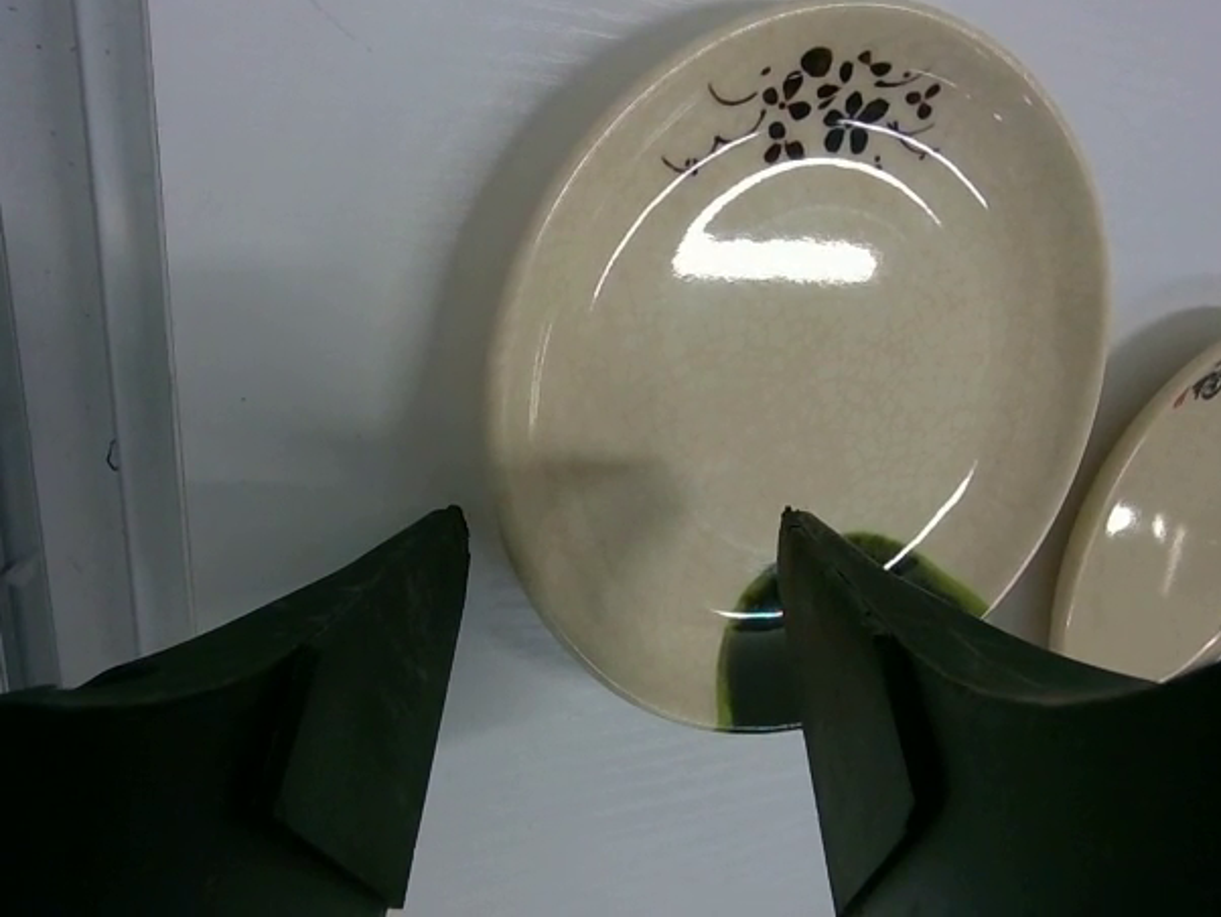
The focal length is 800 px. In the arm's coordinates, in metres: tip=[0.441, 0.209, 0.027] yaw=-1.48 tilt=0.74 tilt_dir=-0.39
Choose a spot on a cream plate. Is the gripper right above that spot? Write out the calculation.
Cream plate: at (808, 283)
Spot straight below the gripper: (594, 506)
Error right in the picture ≈ 0.049 m
Error up in the picture ≈ 0.044 m
Picture right, in the arm's axes = (cos(yaw), sin(yaw)) = (cos(-1.48), sin(-1.48)) = (0.091, -0.996)
Picture up, in the arm's axes = (-sin(yaw), cos(yaw)) = (0.996, 0.091)
Move = error right × picture right + error up × picture up = 0.049 × (0.091, -0.996) + 0.044 × (0.996, 0.091) = (0.048, -0.045) m
Goal = tip + move = (0.441, 0.209) + (0.048, -0.045) = (0.489, 0.164) m
Length of the move = √(0.048² + (-0.045)²) = 0.066 m
Lined up (within 0.02 m)? 0.066 ≥ 0.02, so no
